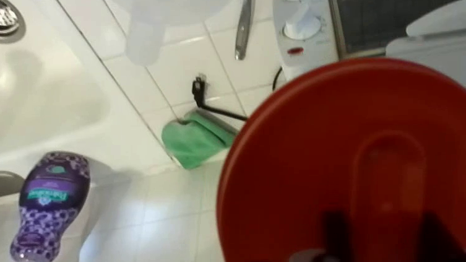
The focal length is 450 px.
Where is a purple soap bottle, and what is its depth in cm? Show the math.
Position in the image: (52, 208)
Endpoints: (19, 193), (73, 221)
Size in the image = √((73 - 19)² + (221 - 193)²) = 61 px
Actual size ≈ 9.8 cm
Distance = focal length · actual size / size in the image = 450 · 9.8 / 61 = 72.3 cm
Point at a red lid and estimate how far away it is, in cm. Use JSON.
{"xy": [299, 153], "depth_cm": 15.3}
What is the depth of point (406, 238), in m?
0.156
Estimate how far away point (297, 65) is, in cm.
45.2
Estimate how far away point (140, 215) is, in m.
0.822
